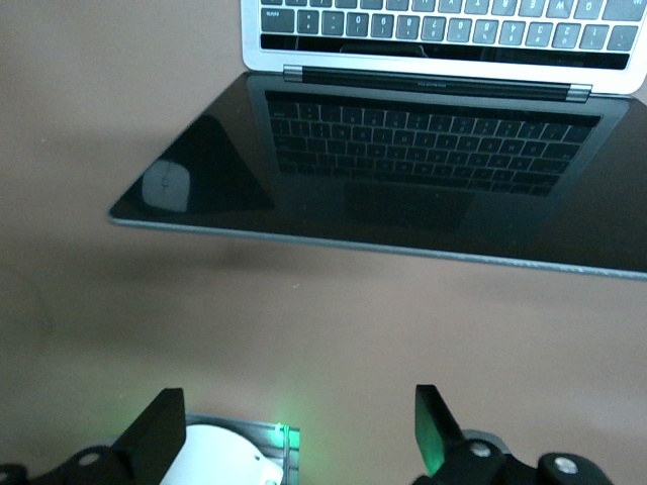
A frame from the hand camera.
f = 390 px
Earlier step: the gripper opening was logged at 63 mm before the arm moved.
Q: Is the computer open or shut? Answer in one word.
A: Open
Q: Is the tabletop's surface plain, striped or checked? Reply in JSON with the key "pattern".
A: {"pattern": "plain"}
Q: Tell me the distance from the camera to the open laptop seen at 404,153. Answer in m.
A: The depth is 0.218 m.
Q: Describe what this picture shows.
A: A laptop with a dark, glossy screen sits on a plain brownish surface, with black gripper parts and a white rounded object at the bottom edge.
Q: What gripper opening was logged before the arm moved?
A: The gripper opening was logged at 63 mm.
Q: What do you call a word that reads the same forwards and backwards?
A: A palindrome
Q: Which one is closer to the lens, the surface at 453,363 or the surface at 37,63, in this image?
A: The surface at 37,63 is closer to the camera.
